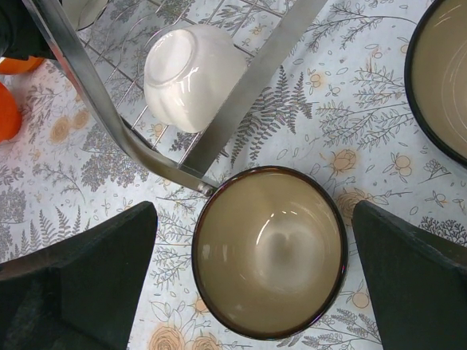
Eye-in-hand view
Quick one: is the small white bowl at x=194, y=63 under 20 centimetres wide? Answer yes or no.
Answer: Yes
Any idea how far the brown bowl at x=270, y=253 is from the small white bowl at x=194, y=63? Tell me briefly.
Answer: That's roughly 16.1 centimetres.
